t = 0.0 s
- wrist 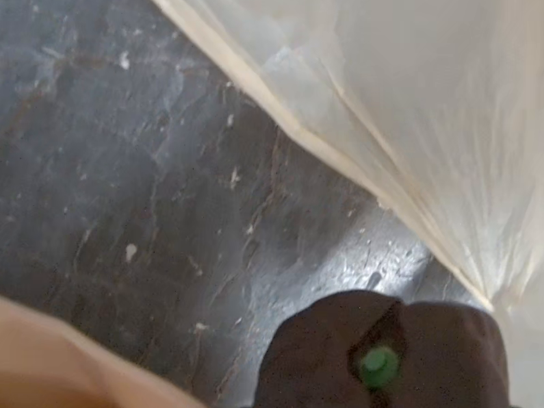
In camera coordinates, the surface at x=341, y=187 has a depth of 6.6 inches.
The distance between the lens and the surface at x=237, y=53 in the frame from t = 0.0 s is 6.2 inches.
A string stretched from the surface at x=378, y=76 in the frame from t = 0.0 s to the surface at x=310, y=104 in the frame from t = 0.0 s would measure 1.0 inches.
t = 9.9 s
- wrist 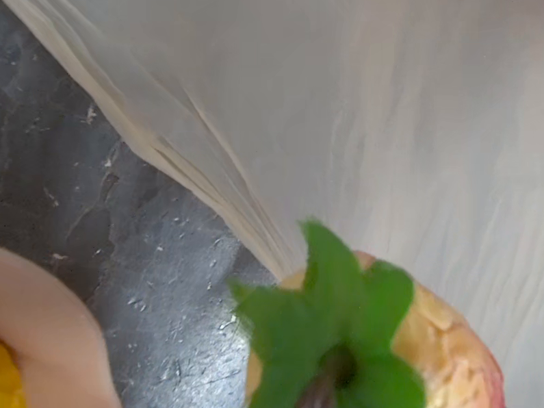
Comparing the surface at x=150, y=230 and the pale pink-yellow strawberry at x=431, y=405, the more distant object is the surface at x=150, y=230.
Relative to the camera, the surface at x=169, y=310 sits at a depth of 8.3 inches.
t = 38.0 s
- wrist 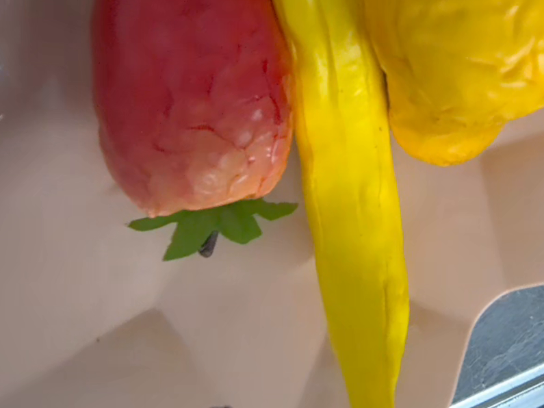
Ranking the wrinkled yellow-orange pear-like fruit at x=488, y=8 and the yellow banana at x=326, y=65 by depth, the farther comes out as the yellow banana.
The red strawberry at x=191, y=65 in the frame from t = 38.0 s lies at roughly 4.7 inches from the camera.
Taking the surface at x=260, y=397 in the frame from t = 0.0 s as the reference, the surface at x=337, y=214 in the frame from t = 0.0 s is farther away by 3.1 inches.
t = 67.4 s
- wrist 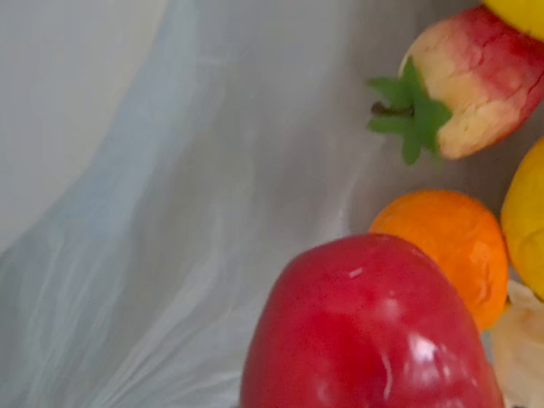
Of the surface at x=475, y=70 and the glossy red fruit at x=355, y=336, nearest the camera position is the glossy red fruit at x=355, y=336.
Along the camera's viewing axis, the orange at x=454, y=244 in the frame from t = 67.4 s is 6.3 inches out.
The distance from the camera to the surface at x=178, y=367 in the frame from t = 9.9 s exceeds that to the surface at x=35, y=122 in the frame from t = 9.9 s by 1.1 inches.
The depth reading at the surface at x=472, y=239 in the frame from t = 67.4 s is 6.3 inches.
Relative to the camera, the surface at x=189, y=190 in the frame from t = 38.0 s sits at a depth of 5.0 inches.
